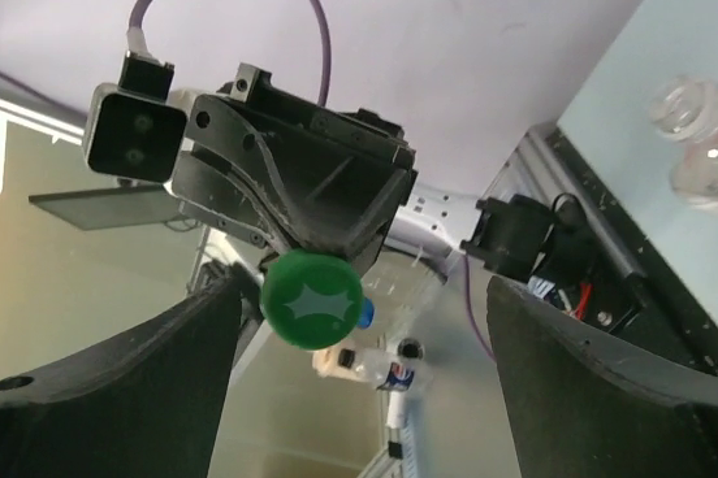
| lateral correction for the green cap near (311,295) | left |
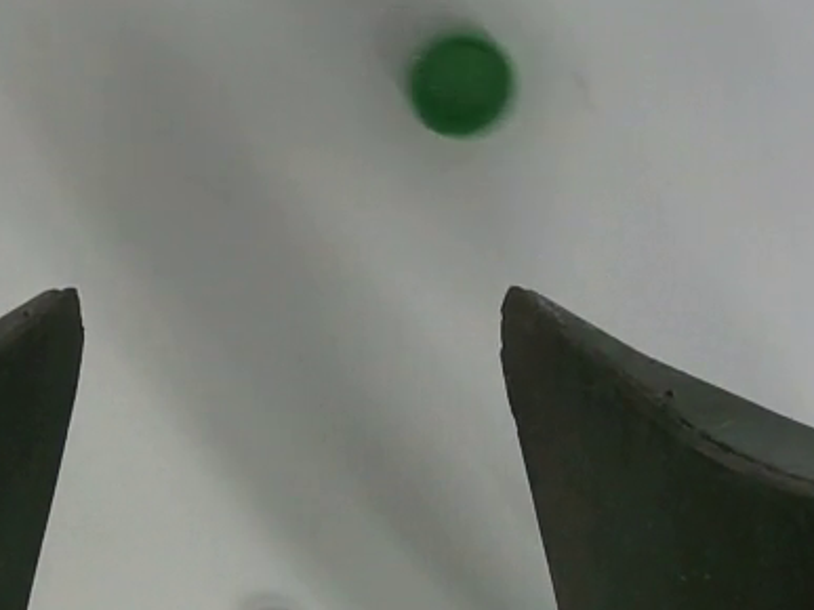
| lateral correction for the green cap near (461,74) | right |
